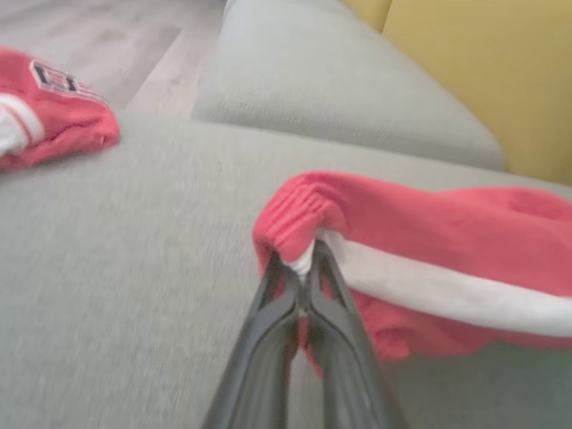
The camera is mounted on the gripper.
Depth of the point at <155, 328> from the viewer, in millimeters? Roughly 187 mm
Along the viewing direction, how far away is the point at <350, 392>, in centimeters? Roughly 6.2 cm
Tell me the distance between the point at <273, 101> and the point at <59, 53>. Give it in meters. Roughly 1.313 m
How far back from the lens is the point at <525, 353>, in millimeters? Roughly 216 mm
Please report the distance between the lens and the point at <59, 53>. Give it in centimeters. Roughly 146.3 cm
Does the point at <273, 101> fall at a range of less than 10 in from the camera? No
